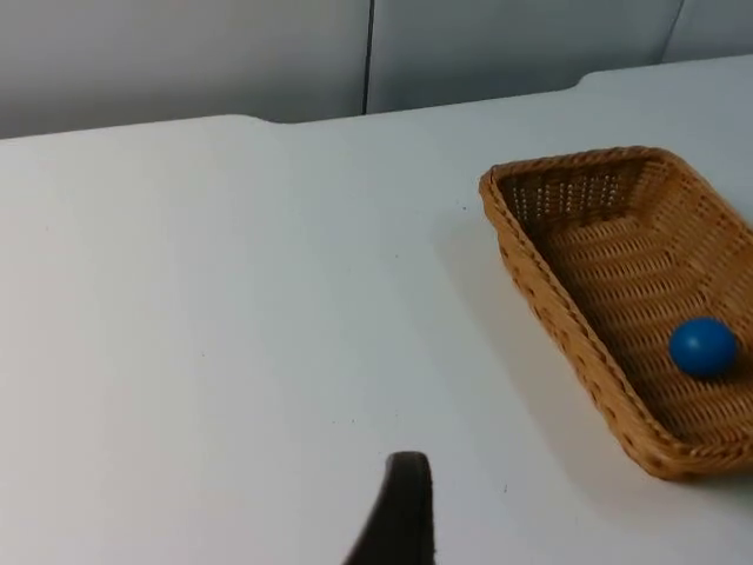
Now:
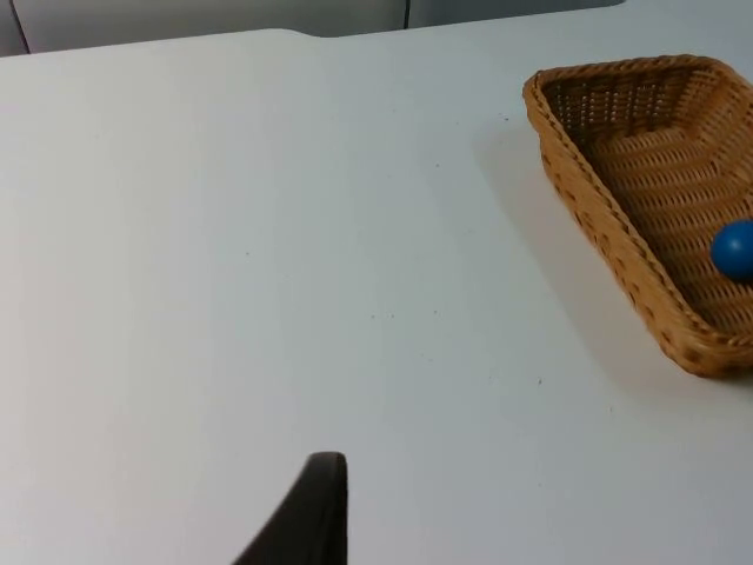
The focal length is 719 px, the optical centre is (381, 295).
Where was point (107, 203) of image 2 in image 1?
[56, 303]
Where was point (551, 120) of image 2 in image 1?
[507, 217]
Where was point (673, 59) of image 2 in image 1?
[626, 151]
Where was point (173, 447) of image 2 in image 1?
out of view
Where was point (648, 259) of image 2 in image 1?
[608, 363]
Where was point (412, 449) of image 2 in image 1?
out of view
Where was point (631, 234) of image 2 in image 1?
[589, 337]
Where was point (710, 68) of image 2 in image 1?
[661, 160]
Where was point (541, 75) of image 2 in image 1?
[497, 170]
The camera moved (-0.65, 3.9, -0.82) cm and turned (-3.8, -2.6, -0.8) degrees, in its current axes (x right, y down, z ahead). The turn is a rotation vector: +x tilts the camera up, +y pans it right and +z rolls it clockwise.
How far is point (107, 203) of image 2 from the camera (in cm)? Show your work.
Same point in image 1: (56, 303)
Lens distortion: small
Corrected for the turn = (56, 303) rotated by (3.8, 2.6, 0.8) degrees = (94, 251)
Shift in y = 251 - 203 = 48 px
Pixels from centre = 251 - 295 = -44 px
Depth = (focal length * move down - pixels from centre * move ahead) / shift = (719 * 3.9 - (-44) * (-0.82)) / 48 = (2804.1 - 36.08) / 48 = 2768.02 / 48 = 57.7 cm
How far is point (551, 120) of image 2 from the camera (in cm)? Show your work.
Same point in image 1: (507, 217)
Lens distortion: small
Corrected for the turn = (507, 217) rotated by (3.8, 2.6, 0.8) degrees = (544, 169)
Shift in y = 169 - 120 = 49 px
Pixels from centre = 169 - 295 = -126 px
Depth = (focal length * move down - pixels from centre * move ahead) / shift = (719 * 3.9 - (-126) * (-0.82)) / 49 = (2804.1 - 103.32) / 49 = 2700.78 / 49 = 55.1 cm
